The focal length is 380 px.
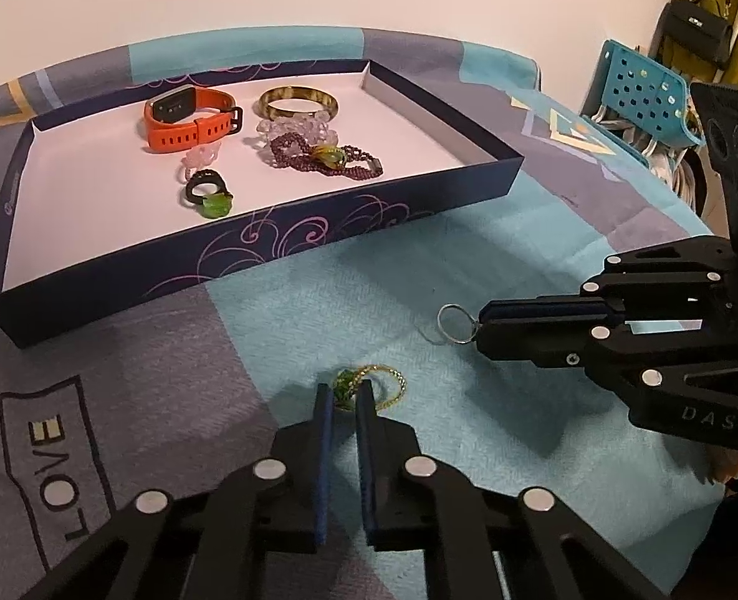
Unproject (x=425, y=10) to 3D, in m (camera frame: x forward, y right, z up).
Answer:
(0.390, 0.081, 0.373)

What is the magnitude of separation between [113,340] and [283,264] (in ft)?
0.27

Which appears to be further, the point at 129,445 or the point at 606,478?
the point at 606,478

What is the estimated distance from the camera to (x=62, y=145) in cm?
19.3

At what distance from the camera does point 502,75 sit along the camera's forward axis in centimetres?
51.0

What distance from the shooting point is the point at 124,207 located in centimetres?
16.9

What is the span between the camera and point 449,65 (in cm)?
45.3

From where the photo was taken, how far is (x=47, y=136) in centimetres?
18.4

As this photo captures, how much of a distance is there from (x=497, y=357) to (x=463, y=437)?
0.04 metres

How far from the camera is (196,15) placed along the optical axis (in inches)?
10.42

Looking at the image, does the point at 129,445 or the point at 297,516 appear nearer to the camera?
the point at 297,516

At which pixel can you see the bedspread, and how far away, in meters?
(26, 360), 0.107 meters

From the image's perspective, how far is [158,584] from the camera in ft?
0.16

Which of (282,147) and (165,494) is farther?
(282,147)

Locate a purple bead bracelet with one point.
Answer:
(291, 153)

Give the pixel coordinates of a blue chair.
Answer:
(643, 92)

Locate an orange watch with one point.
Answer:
(188, 120)

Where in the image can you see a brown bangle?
[297,101]

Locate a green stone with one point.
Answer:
[375,385]

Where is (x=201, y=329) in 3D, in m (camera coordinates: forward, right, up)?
(0.139, -0.065, -0.011)

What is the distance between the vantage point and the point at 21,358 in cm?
10.6

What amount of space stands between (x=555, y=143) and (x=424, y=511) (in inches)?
15.38

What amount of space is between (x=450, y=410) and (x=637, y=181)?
40.4 cm
